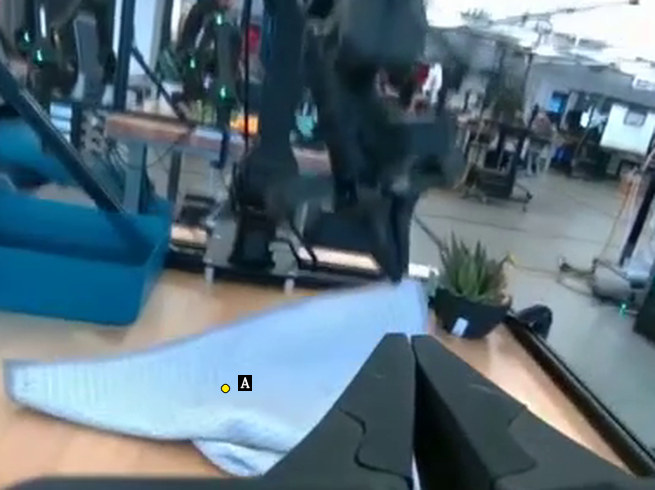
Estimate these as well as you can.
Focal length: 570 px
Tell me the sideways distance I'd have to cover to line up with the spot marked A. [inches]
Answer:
Left by 4.3 inches.
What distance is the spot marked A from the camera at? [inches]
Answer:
19.0 inches.
